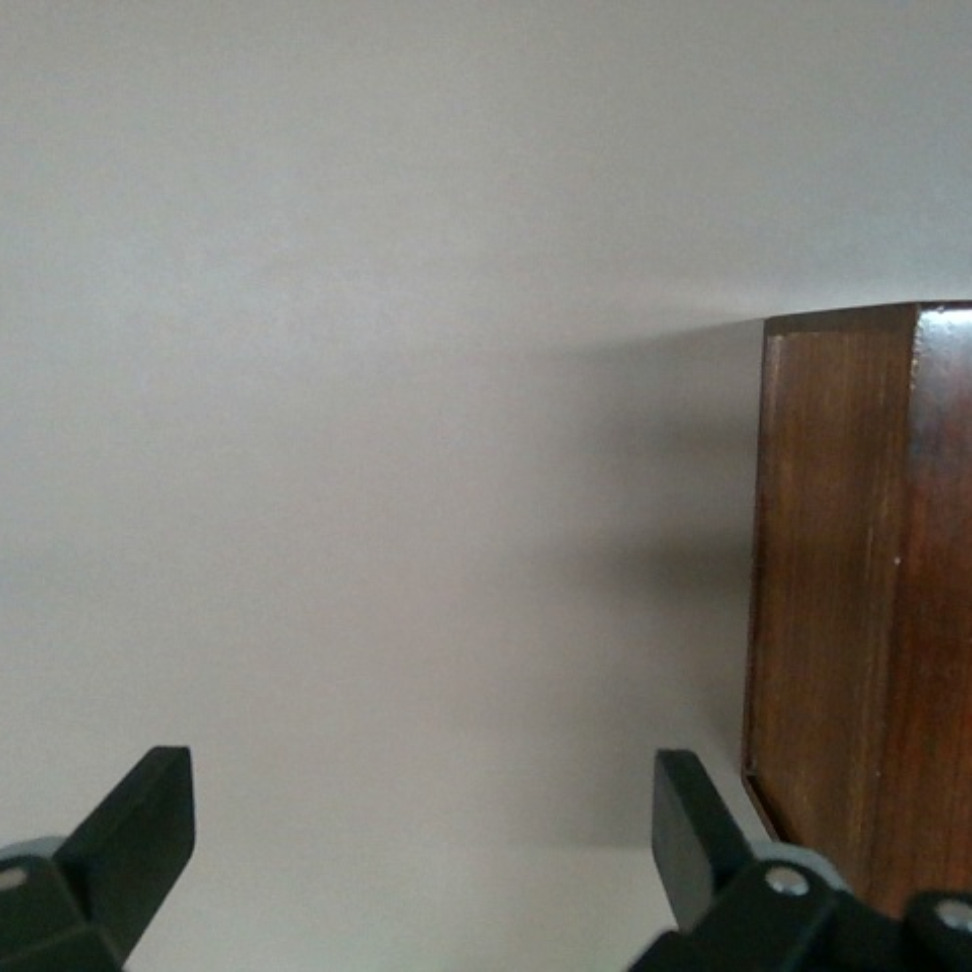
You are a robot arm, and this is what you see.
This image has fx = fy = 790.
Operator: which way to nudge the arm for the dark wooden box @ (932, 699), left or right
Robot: right
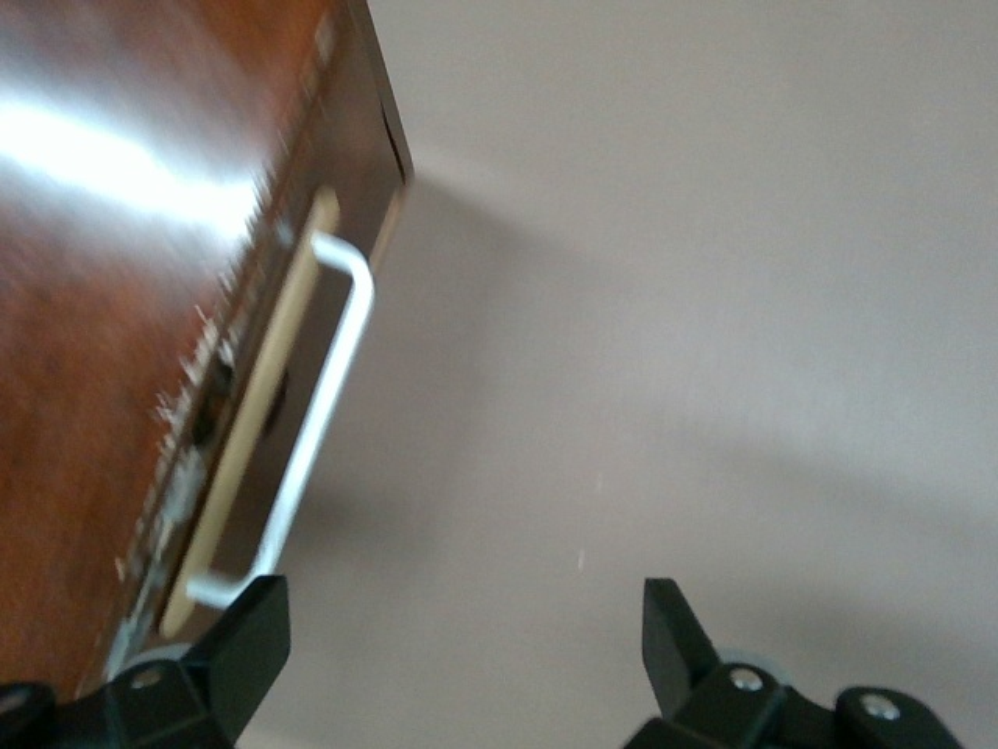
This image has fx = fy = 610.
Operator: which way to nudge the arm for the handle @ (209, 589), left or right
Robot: left
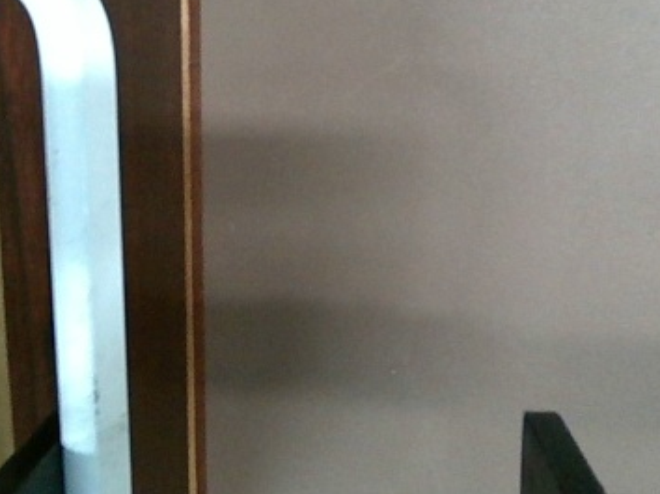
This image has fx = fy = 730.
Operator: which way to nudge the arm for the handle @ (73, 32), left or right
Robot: left
